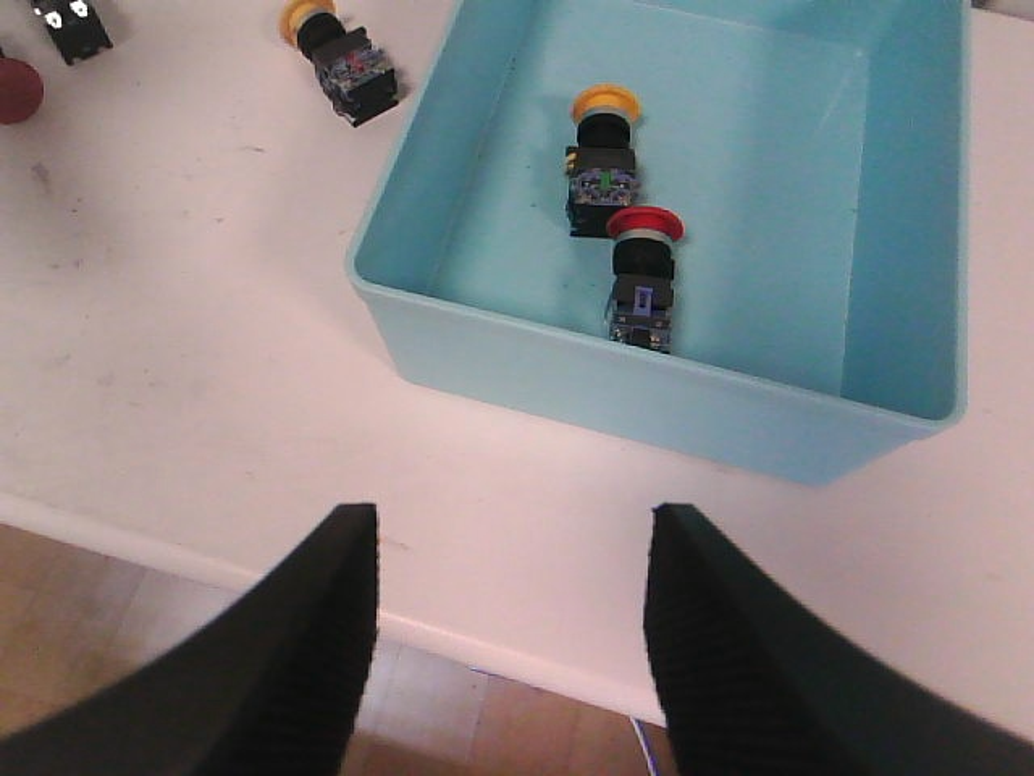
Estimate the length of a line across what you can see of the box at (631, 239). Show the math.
True size ≈ 24.5 cm
Edge pixels: (358, 237), (963, 242)
Apparent size = √((963 − 358)² + (242 − 237)²) = 605 px
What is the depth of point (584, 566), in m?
0.37
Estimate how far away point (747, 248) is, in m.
0.44
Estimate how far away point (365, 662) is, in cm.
11.0
